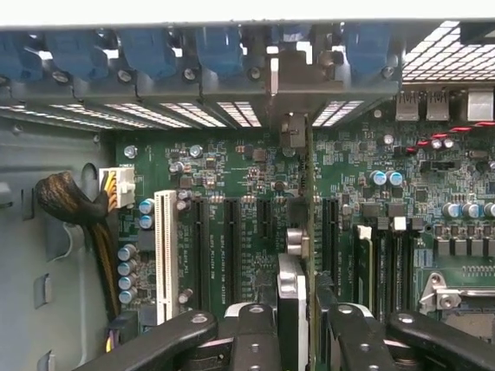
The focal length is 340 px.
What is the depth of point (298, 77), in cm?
10.7
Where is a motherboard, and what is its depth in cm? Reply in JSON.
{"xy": [485, 182], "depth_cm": 21.3}
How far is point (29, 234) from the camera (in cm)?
15.2
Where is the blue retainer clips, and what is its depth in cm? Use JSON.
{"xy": [216, 48], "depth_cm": 9.2}
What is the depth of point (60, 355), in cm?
17.4
